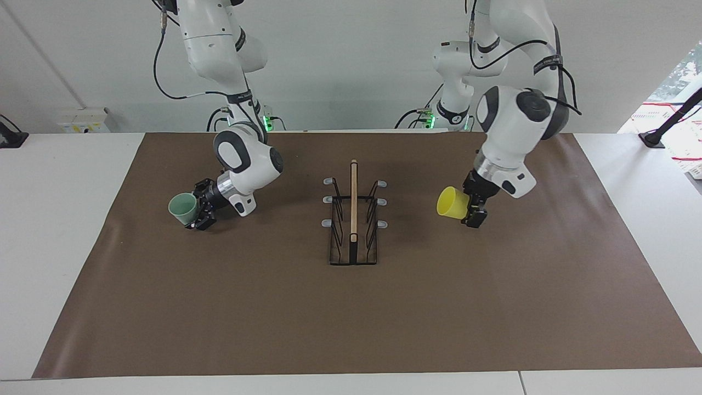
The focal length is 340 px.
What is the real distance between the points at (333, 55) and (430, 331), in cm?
136.2
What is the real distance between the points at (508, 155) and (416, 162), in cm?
51.3
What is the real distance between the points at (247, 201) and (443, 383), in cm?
67.0
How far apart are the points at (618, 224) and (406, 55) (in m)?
1.162
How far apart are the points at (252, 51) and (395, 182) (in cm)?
63.2
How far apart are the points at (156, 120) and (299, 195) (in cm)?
136.6
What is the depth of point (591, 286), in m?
0.921
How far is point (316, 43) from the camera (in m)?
1.614
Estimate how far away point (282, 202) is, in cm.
105.9
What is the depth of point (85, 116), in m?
1.846
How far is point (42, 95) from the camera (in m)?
1.747
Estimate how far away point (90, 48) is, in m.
1.573
